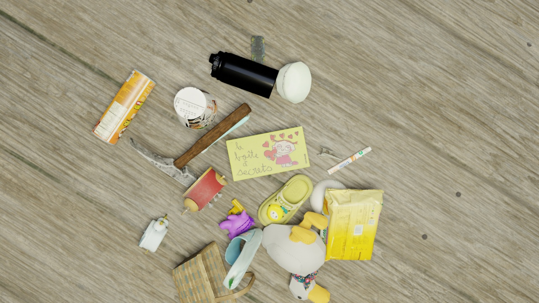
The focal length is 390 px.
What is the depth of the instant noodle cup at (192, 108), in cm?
108.3
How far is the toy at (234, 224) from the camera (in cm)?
110.2
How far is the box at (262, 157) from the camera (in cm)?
110.7
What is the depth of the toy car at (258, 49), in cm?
113.9
